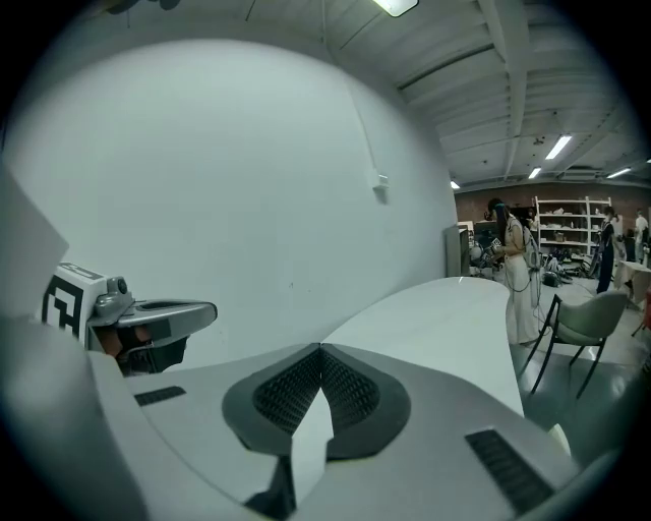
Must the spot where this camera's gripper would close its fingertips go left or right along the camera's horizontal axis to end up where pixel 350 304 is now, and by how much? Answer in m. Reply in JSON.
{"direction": "right", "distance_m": 0.120}

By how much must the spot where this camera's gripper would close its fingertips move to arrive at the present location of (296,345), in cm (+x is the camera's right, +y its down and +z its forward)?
(-8.3, 21.4, 38.7)

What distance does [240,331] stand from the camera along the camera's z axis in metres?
0.395

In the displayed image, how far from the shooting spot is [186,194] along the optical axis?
0.301 m

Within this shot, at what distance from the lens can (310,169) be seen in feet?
1.607

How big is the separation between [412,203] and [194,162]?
1111mm

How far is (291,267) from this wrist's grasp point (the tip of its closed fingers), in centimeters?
38.5

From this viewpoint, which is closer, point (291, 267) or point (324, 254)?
point (291, 267)

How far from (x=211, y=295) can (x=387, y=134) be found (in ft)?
3.910

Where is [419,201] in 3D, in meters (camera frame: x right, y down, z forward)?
(0.692, -0.470, 0.951)

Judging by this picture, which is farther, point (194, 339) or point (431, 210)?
point (431, 210)

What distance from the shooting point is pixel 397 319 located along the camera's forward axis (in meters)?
0.543

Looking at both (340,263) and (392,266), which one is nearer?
(340,263)

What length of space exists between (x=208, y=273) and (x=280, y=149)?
1.447ft

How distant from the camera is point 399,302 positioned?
2.183 ft

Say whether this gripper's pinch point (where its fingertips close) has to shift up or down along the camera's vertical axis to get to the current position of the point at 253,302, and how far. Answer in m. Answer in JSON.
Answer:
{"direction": "down", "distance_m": 0.048}

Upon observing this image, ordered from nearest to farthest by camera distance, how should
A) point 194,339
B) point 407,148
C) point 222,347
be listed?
1. point 194,339
2. point 222,347
3. point 407,148

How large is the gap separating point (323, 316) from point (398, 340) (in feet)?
0.872

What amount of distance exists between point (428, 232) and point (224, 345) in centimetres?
138.2

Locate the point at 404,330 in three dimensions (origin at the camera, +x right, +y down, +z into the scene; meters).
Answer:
(0.277, 0.213, 0.470)

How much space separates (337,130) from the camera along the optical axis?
1.772 feet

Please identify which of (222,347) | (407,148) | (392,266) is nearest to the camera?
(222,347)

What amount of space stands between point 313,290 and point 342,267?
146mm

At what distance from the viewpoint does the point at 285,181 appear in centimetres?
44.6

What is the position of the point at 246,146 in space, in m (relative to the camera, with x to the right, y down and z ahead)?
(-0.231, -0.369, 0.368)

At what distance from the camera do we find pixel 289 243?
18.47 inches

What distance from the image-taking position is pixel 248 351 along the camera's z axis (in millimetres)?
406
